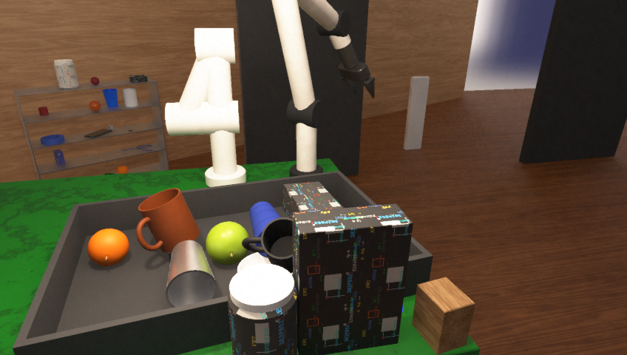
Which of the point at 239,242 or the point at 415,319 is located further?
the point at 239,242

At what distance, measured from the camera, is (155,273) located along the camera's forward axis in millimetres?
729

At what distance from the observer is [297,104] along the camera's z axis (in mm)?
1026

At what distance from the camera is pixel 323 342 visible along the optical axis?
21.83 inches

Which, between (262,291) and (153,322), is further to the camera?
(153,322)

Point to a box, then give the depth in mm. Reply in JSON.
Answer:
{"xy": [350, 276], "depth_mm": 519}

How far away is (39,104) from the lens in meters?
2.368

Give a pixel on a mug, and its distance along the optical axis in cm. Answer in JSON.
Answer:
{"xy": [275, 242], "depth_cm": 67.9}

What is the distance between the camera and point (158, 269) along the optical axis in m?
0.740

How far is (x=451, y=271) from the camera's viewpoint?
5.788 feet

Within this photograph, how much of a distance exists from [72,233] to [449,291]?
67.8 cm

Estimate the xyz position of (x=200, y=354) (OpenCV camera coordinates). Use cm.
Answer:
(-16.2, 25.3, 56.3)

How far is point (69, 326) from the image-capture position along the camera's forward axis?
60.6 cm

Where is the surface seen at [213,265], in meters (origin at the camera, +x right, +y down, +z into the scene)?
(-0.191, 0.168, 0.752)

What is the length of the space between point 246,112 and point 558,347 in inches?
75.49

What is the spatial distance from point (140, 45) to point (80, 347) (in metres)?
2.520

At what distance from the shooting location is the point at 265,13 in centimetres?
223.3

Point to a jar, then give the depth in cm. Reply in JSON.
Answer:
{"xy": [263, 311], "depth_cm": 47.3}

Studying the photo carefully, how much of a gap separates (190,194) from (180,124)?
224 mm
